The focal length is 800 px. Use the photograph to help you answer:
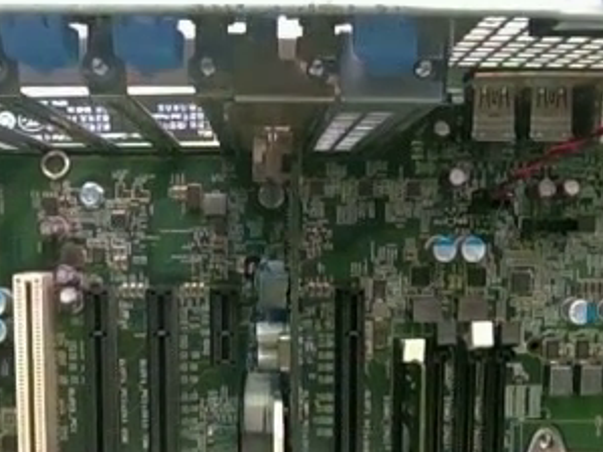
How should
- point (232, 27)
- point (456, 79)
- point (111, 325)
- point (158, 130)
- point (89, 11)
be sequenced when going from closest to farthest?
1. point (89, 11)
2. point (232, 27)
3. point (158, 130)
4. point (456, 79)
5. point (111, 325)

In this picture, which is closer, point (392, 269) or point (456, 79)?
point (456, 79)

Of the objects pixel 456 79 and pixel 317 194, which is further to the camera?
pixel 317 194

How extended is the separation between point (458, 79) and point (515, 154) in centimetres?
4.1

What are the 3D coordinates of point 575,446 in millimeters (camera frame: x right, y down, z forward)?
(93, 75, 265)

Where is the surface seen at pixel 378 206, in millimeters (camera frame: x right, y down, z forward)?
(25, -6, 263)

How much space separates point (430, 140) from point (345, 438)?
102 mm

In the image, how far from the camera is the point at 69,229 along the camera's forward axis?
0.259 metres

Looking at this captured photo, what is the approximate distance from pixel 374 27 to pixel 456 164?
4.96 inches

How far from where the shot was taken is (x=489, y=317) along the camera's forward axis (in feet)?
0.866

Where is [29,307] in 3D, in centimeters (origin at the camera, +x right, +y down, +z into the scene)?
(-8.6, 2.6, 24.7)

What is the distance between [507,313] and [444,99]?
12.7 centimetres

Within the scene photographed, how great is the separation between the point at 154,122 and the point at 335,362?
0.108 metres

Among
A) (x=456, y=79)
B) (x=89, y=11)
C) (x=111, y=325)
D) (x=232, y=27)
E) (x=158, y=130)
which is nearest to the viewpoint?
(x=89, y=11)

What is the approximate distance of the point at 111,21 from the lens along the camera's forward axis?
138 millimetres

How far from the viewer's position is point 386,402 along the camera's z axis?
0.859 ft

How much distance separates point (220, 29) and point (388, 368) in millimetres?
145

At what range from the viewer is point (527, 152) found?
0.863 ft

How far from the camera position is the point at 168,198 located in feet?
0.855

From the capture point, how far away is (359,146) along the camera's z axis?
0.236m

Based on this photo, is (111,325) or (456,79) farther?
(111,325)

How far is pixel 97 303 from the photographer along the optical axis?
255 millimetres

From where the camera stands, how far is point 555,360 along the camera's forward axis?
0.870ft
